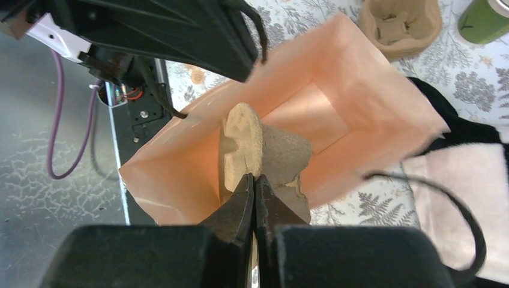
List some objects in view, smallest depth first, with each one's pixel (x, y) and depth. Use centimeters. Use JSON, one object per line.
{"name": "white cloth", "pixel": [477, 173], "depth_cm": 29.2}
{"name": "black cloth", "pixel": [462, 131], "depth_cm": 31.9}

